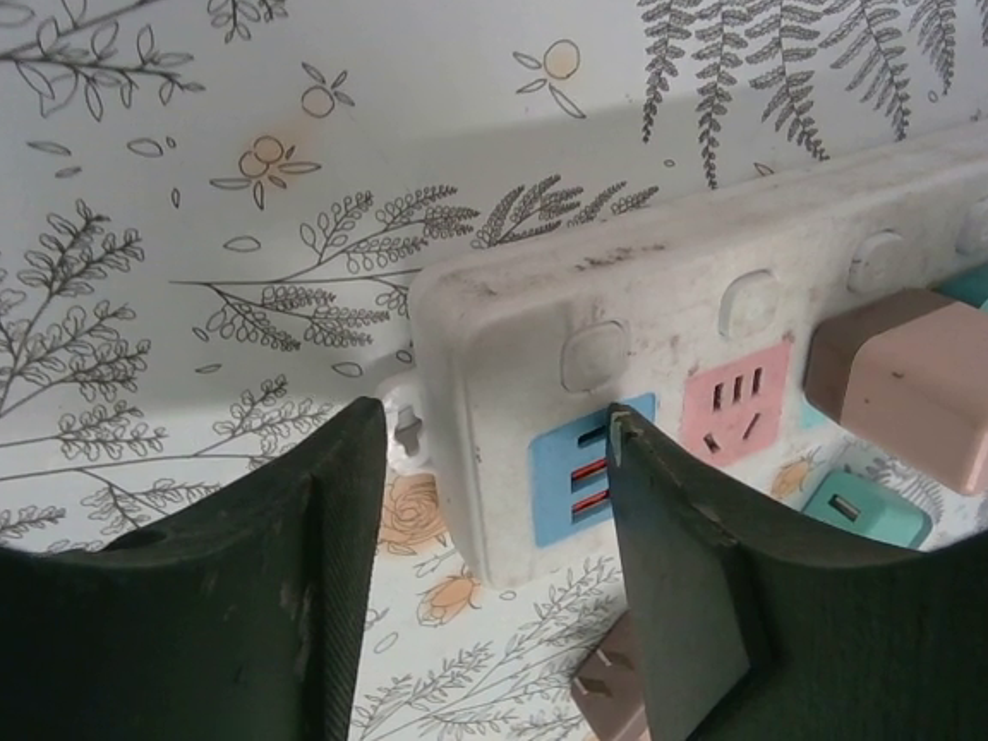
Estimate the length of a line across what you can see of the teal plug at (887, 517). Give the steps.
True size ≈ 4.7 cm
Opposite edges: (817, 489), (927, 533)
Size in the image = √((927 - 817)² + (533 - 489)²) = 118 px
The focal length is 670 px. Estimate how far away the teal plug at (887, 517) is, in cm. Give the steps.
Depth = focal length × true size / size in the image = 670 × 4.7 / 118 = 26.7 cm
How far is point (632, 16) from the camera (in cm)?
14.5
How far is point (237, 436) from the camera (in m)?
0.15
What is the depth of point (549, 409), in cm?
14.0
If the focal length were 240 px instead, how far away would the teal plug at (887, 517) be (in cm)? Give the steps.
Depth = focal length × true size / size in the image = 240 × 4.7 / 118 = 9.6 cm
